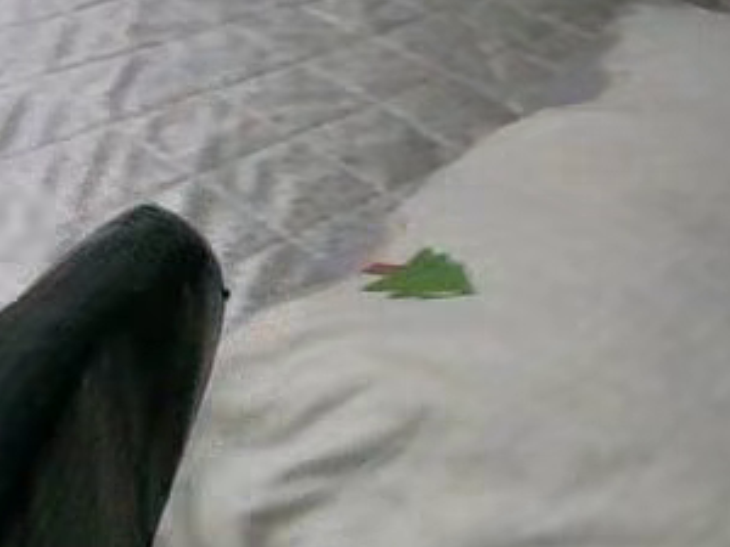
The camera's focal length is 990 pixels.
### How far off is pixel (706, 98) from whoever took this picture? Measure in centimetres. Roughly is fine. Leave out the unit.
54

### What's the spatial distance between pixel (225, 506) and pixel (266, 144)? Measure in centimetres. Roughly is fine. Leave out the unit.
40

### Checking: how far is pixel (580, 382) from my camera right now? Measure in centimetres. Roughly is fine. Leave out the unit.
39

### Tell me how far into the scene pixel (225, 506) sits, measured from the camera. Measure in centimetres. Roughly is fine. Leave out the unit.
42

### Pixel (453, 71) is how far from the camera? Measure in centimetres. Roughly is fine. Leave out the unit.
88

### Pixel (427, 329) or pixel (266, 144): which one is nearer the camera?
pixel (427, 329)

